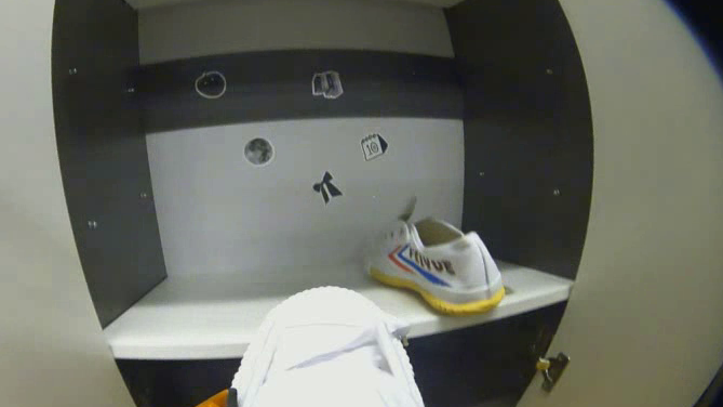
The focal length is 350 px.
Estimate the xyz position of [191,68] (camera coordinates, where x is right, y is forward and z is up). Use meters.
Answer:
(-0.199, 0.373, 0.204)

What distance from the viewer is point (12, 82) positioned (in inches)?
4.21

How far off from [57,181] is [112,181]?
3.88 inches

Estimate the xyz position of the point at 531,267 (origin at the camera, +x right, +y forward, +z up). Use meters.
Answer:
(0.222, 0.398, -0.081)

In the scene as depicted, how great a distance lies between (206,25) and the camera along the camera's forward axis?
36.7cm

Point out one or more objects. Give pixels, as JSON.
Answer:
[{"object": "white shoe", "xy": [330, 391]}]

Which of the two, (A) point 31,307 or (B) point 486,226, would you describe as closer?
(A) point 31,307

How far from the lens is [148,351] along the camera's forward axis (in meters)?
0.199

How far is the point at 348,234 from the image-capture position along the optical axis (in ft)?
1.600

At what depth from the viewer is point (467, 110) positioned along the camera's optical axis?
50.5 cm

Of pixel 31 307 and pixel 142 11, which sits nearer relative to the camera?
pixel 31 307

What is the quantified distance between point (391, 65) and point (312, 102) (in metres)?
0.136

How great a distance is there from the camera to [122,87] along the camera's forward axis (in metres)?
0.287

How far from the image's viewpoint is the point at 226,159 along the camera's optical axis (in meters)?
0.412

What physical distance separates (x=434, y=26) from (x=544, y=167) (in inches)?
11.46

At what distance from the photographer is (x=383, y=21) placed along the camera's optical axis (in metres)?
0.448

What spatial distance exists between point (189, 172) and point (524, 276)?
435mm

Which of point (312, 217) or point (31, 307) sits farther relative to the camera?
point (312, 217)
